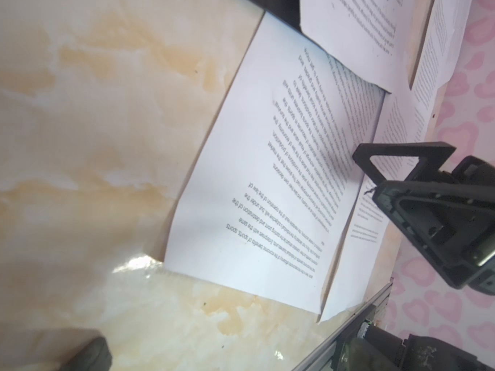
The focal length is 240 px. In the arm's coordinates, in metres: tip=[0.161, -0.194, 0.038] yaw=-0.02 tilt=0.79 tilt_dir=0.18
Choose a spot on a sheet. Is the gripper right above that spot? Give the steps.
Sheet: at (267, 200)
Spot straight below the gripper: (171, 308)
Error right in the image ~ 0.072 m
Error up in the image ~ 0.036 m
Image right, in the arm's axes = (cos(yaw), sin(yaw)) = (cos(-0.02), sin(-0.02)) = (1.000, -0.020)
Image up, in the arm's axes = (-sin(yaw), cos(yaw)) = (0.020, 1.000)
Move = error right * image right + error up * image up = 0.072 * (1.000, -0.020) + 0.036 * (0.020, 1.000) = (0.073, 0.035) m
Goal = tip + move = (0.161, -0.194) + (0.073, 0.035) = (0.234, -0.159) m
Length of the move = sqrt(0.073**2 + 0.035**2) = 0.081 m
Lined up (within 0.02 m)? 0.081 >= 0.02, so no
